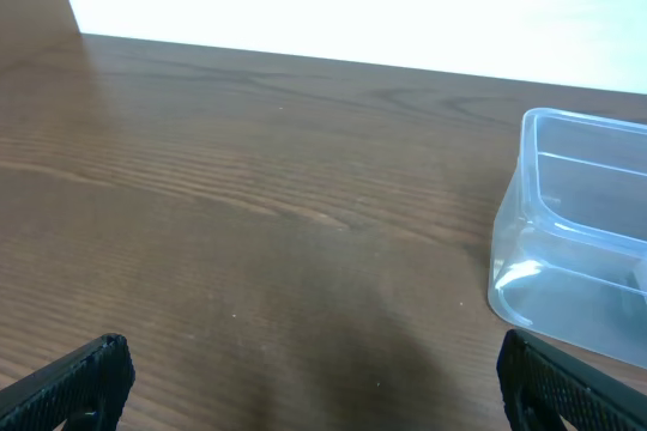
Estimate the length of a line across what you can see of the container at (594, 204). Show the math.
Real size ≈ 15.7 cm
Opposite edges: (582, 347), (621, 121)
Size in the image = √((621 − 582)² + (347 − 121)²) = 229 px
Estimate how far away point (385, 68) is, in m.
0.566
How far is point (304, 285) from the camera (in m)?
0.284
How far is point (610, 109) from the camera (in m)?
0.492
